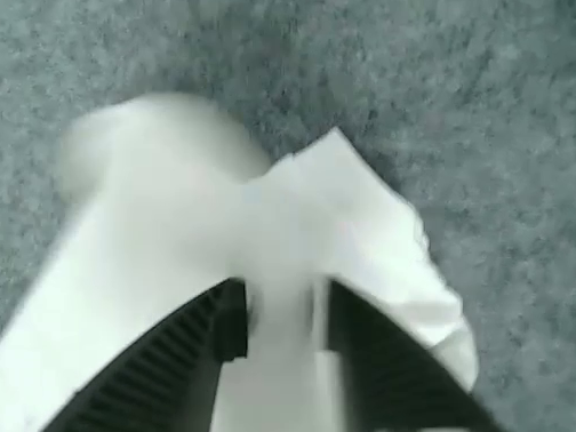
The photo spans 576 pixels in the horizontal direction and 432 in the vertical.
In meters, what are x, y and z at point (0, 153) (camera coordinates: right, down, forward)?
(-0.118, -0.026, 0.211)

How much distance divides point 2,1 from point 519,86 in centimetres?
21.7

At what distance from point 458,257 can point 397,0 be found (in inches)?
4.25

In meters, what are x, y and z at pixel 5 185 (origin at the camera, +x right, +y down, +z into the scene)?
(-0.116, -0.012, 0.210)

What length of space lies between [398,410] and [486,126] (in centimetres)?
15.5

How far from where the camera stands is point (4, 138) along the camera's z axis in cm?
21.1

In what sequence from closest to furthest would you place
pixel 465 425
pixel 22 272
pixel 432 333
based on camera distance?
1. pixel 465 425
2. pixel 432 333
3. pixel 22 272

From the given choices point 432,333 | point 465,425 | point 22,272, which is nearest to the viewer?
point 465,425

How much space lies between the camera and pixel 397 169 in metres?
0.210

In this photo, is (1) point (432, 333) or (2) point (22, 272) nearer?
(1) point (432, 333)

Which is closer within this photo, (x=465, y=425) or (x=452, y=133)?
(x=465, y=425)

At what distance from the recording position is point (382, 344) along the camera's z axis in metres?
0.104

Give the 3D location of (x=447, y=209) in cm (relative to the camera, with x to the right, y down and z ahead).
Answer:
(6.4, -0.3, 20.9)

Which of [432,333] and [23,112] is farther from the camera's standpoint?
[23,112]

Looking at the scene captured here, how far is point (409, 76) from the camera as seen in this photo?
211 millimetres

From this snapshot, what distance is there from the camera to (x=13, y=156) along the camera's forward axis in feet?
0.691

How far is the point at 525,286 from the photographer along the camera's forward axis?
0.207 m

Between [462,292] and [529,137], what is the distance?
6.8 cm

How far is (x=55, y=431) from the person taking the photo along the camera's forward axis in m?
0.079

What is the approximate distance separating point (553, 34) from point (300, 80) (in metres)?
0.105

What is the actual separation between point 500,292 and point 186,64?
0.513 ft

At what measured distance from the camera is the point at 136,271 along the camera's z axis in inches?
6.88

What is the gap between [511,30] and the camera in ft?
0.694
